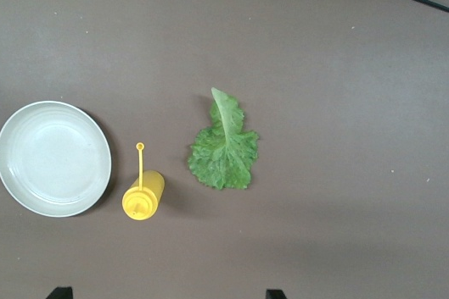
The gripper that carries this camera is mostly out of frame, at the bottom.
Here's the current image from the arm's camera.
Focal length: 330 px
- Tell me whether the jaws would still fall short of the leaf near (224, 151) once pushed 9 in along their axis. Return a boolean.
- true
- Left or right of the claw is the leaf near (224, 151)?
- right
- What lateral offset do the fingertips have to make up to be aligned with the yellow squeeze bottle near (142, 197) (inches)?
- left: 2.1 in
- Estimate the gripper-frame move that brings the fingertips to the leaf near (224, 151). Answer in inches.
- right: 2.6 in, then up: 2.3 in, then forward: 15.4 in
